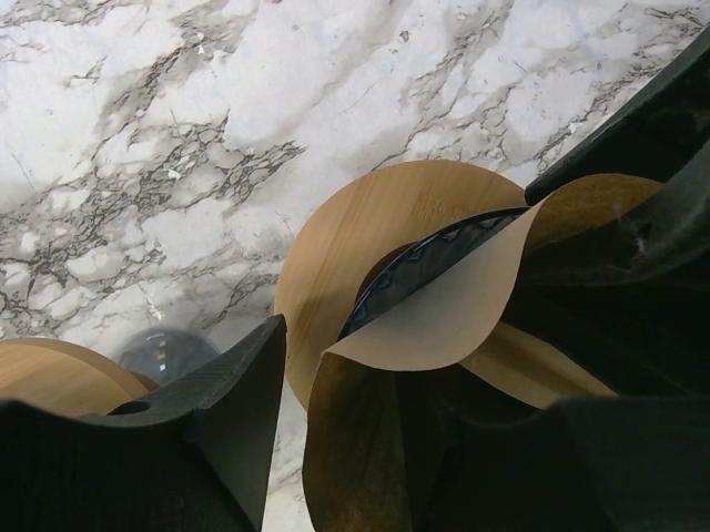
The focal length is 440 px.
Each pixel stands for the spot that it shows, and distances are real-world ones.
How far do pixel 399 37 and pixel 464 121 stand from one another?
0.07 metres

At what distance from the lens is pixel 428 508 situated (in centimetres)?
8.0

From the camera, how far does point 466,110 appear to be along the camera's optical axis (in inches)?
11.88

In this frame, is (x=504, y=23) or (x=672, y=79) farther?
(x=504, y=23)

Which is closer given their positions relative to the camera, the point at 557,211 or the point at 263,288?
the point at 557,211

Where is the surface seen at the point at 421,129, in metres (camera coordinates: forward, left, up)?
(0.302, -0.043, 0.099)

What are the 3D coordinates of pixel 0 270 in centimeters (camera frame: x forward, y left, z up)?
(30.2, 25.1, 0.0)

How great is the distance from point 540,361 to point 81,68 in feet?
1.11

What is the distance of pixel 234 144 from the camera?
300 millimetres

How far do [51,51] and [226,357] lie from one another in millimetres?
309

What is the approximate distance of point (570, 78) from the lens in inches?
11.89

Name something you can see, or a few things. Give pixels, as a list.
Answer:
- coffee filter [444, 316]

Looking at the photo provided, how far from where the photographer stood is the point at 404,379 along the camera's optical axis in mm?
114

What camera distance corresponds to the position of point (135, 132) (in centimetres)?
29.7

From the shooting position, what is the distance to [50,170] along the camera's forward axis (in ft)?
0.98

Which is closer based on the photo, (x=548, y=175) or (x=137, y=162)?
(x=548, y=175)

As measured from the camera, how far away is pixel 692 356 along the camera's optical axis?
9.1 cm

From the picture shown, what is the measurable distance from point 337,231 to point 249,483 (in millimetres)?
93
